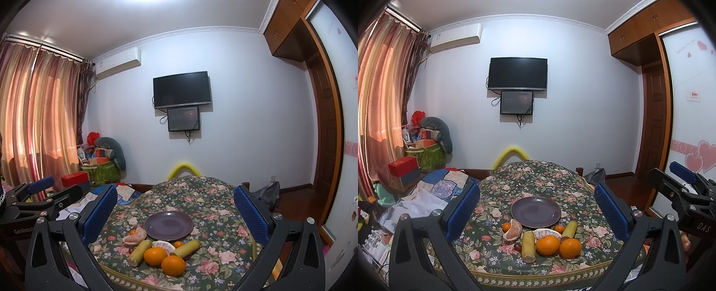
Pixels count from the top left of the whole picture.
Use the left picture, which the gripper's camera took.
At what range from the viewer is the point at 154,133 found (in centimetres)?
186.0

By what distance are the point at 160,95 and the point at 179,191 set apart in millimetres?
1319

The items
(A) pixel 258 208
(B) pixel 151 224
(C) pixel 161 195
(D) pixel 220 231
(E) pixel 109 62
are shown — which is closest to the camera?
(A) pixel 258 208

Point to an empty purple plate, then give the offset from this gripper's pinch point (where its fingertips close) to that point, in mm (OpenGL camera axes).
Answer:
(169, 225), offset (-25, -277, -373)

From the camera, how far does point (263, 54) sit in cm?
136.0

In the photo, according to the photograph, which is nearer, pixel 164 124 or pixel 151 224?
pixel 151 224

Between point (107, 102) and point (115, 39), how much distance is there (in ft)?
3.598

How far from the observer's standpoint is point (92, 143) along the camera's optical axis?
197.7 cm

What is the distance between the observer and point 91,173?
5.338 feet

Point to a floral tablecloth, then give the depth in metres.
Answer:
(212, 201), 0.690 metres

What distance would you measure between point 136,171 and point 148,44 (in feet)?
6.596

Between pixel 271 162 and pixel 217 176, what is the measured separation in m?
0.806

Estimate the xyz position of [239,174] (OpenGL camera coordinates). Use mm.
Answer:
(844, -351, -1674)

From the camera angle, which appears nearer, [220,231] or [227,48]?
[220,231]

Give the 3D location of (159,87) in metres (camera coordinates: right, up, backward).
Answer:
(-0.206, 0.800, -1.696)

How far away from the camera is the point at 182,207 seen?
2.175ft

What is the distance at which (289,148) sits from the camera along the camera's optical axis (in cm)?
145.7

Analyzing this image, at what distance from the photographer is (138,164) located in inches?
77.47

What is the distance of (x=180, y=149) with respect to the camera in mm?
1806
